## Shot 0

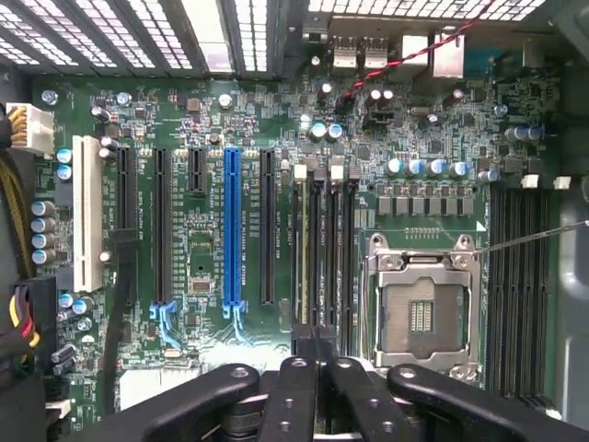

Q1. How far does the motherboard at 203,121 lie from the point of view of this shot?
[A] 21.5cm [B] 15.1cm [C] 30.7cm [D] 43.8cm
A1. A

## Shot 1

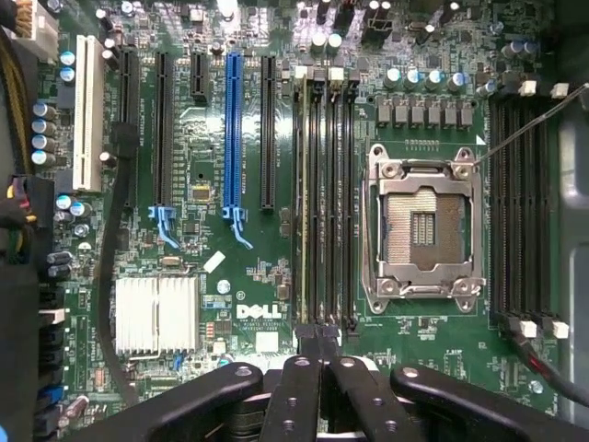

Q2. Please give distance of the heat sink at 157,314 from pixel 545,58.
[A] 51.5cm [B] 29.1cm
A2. B

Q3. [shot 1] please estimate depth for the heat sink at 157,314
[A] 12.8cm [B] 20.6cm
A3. B

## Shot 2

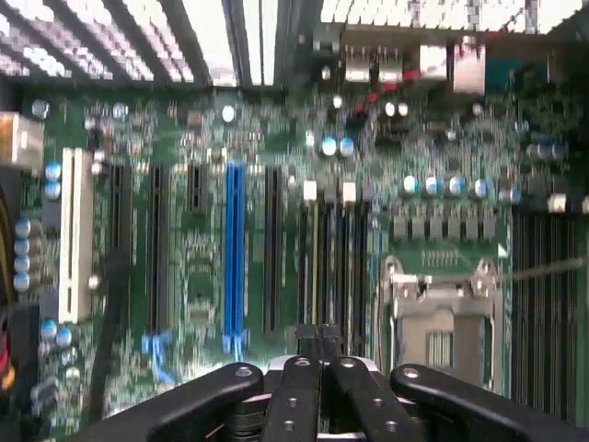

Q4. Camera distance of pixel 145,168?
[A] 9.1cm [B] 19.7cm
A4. B

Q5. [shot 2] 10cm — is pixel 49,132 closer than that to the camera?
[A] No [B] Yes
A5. A

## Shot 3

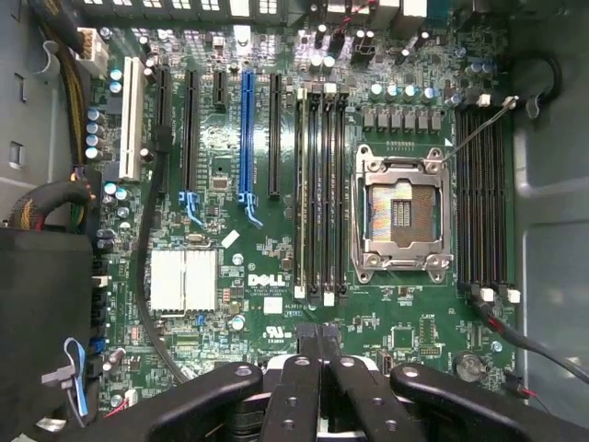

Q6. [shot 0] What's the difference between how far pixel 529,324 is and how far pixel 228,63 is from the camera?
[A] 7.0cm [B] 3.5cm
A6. B

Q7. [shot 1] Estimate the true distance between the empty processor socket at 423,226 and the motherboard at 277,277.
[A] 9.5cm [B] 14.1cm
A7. A

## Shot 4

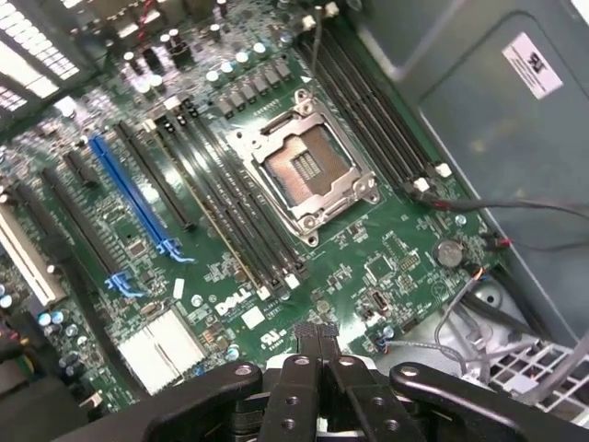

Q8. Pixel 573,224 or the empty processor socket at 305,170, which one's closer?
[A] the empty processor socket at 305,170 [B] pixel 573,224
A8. B

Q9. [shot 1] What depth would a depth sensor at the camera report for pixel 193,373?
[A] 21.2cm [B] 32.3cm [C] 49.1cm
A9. A

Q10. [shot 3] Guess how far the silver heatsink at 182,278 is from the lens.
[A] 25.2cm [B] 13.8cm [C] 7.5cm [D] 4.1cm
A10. A

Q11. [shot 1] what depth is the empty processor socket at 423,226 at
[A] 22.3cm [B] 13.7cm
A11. A

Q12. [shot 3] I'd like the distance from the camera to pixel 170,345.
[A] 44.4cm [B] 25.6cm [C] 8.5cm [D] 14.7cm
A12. B

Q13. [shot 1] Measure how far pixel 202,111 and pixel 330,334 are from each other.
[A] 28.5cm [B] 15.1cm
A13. B

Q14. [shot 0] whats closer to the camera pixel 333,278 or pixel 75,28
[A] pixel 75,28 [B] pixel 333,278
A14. A

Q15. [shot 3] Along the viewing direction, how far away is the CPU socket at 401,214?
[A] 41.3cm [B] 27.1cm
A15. B

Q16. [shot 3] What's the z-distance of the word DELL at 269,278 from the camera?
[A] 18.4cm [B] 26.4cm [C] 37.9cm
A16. B

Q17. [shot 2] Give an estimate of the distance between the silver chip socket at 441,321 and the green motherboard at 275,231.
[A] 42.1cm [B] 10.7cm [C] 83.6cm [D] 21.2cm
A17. B

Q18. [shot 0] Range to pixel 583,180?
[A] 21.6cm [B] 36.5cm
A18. A

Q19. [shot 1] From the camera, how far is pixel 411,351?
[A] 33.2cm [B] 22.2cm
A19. B

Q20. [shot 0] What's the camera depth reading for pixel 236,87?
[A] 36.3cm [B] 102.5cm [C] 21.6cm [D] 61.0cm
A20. C

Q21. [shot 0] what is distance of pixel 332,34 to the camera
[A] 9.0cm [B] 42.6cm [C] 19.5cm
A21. C

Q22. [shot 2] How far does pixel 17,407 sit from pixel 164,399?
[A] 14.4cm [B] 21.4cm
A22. A

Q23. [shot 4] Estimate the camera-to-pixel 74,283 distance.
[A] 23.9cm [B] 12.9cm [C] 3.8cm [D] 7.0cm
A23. A

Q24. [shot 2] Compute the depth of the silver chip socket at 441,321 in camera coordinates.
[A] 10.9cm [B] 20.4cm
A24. B

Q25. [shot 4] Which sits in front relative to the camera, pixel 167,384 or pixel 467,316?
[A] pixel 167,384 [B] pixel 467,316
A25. A

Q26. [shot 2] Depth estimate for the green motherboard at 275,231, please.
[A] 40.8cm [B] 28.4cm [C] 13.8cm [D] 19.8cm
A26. D

